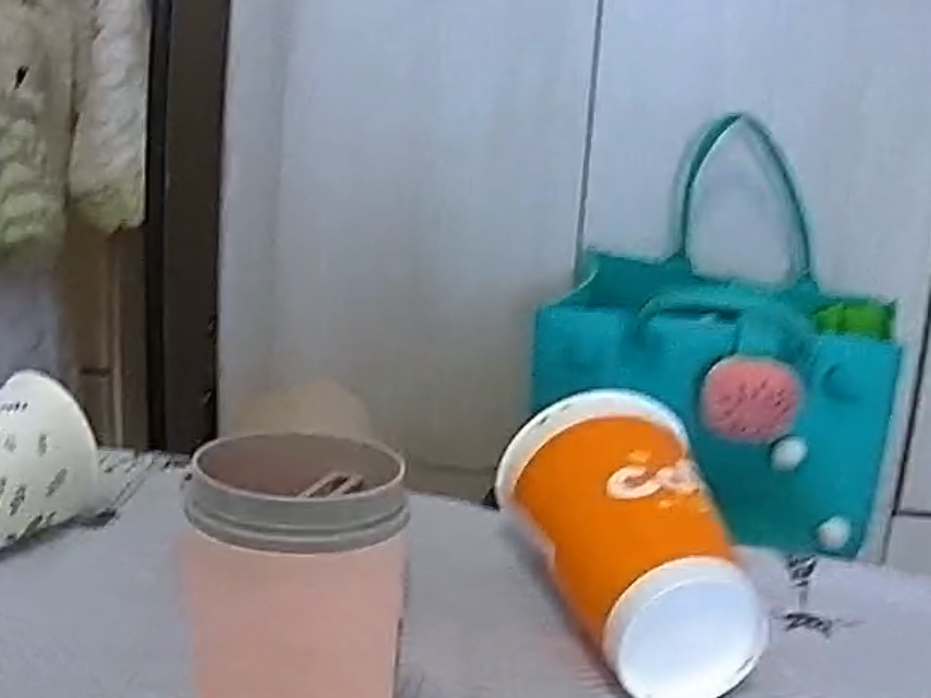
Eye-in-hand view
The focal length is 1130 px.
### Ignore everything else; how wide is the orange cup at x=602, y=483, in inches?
I'd say 2.7 inches.

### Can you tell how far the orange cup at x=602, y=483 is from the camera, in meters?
It's about 0.440 meters away.

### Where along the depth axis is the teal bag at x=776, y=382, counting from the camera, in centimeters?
Around 84.0 centimeters.

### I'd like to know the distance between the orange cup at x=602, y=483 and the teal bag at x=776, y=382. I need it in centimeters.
I get 43.4 centimeters.

